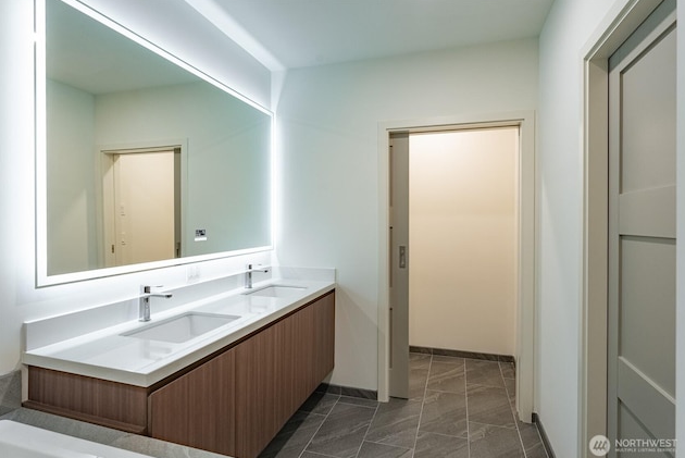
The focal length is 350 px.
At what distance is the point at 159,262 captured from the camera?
183cm

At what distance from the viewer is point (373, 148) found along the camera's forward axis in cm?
262

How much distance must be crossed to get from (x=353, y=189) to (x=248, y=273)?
39.3 inches

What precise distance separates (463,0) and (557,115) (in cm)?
83

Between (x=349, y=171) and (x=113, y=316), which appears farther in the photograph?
(x=349, y=171)

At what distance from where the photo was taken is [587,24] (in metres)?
1.45

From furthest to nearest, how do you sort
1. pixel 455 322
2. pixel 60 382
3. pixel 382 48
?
pixel 455 322 → pixel 382 48 → pixel 60 382

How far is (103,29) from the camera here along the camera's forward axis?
1.52 meters

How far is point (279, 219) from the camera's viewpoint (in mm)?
2873

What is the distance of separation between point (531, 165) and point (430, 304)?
1.80 meters

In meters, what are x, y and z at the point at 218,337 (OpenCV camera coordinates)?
(-0.51, 0.45, 1.42)

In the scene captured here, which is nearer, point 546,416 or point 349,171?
point 546,416

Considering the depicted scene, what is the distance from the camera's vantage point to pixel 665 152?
1.07 meters

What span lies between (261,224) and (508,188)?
7.66 ft

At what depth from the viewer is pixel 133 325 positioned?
1.57 metres

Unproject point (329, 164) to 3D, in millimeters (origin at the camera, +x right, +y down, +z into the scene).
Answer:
(-98, -503, 2720)

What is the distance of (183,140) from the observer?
203cm

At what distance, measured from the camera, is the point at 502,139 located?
3.33 metres

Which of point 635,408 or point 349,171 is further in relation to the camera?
point 349,171

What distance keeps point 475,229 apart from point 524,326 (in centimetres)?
125

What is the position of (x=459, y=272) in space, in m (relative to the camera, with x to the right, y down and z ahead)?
(1.18, 0.44, 3.50)

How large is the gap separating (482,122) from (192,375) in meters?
2.29

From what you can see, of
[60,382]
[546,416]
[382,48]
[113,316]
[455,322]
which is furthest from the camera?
[455,322]
